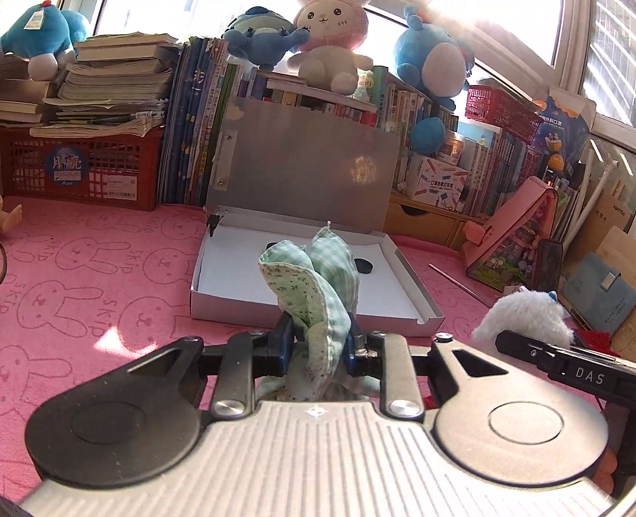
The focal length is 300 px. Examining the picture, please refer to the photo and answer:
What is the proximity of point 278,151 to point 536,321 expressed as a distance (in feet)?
1.435

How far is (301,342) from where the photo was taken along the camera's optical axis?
0.399ft

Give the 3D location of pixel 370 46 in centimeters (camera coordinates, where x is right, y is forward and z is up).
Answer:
(12.1, 55.6, 46.4)

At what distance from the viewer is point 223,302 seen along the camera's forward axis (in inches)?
10.77

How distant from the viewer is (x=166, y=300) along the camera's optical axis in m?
0.290

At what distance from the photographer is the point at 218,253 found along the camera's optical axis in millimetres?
385

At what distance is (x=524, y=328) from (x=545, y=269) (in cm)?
38.1

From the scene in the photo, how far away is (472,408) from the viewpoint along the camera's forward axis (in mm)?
55

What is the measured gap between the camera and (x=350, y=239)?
1.711ft

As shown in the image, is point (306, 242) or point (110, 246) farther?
point (306, 242)

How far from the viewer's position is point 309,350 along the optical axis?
113mm

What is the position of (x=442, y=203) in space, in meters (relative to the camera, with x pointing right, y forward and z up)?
(0.271, 0.603, 0.100)

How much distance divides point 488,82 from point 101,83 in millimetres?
803

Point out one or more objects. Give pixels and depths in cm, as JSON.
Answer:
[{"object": "open grey box", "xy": [406, 278], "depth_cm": 44.2}]

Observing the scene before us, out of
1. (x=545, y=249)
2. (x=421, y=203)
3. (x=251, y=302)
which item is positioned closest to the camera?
(x=251, y=302)

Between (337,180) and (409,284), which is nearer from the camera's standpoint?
(409,284)

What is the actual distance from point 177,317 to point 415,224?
0.495 m

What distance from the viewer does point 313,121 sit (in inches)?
18.74
